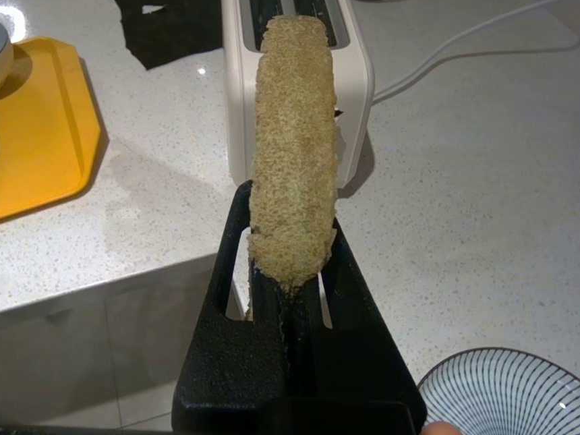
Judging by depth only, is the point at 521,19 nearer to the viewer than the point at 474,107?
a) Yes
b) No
b
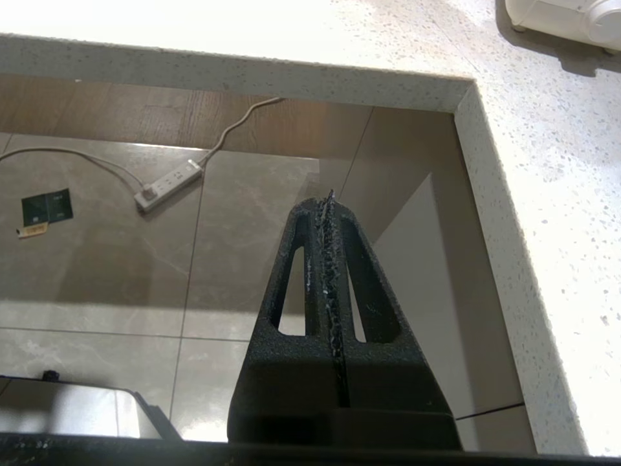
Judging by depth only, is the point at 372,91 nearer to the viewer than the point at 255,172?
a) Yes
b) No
a
